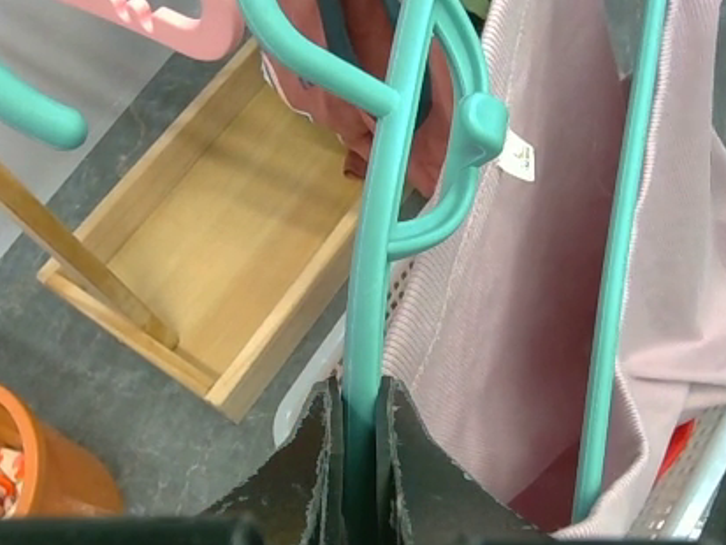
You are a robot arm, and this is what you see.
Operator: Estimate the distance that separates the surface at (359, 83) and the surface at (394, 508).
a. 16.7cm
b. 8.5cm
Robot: b. 8.5cm
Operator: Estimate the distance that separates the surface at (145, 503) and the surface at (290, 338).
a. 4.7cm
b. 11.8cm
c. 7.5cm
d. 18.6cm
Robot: d. 18.6cm
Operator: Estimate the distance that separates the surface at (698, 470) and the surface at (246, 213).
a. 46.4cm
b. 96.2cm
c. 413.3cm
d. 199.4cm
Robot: a. 46.4cm
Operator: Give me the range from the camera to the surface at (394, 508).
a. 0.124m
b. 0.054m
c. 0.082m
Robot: c. 0.082m
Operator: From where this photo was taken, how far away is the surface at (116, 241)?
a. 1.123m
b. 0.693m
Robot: b. 0.693m
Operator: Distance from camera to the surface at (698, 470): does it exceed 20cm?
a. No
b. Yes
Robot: b. Yes
